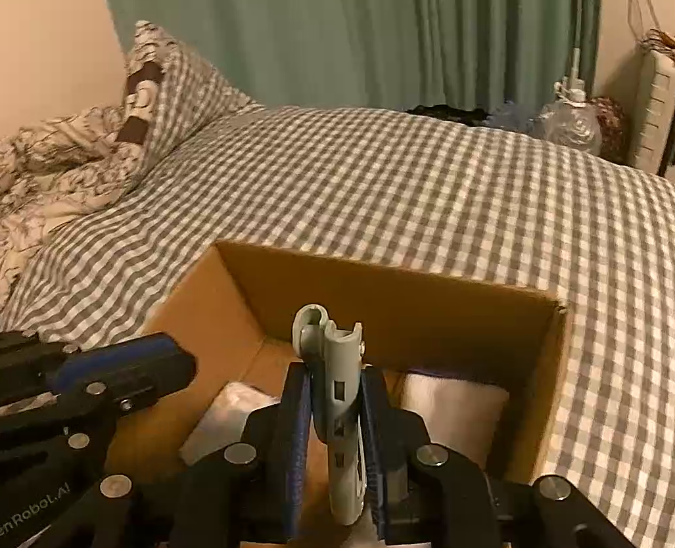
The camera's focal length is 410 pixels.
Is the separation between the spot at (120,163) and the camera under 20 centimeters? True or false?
False.

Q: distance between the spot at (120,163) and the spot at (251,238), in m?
0.219 meters.

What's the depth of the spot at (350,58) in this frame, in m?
1.380 meters.

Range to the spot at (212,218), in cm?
44.6 centimeters.

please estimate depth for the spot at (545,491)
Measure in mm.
64 millimeters.

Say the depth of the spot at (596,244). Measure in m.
0.318 meters.

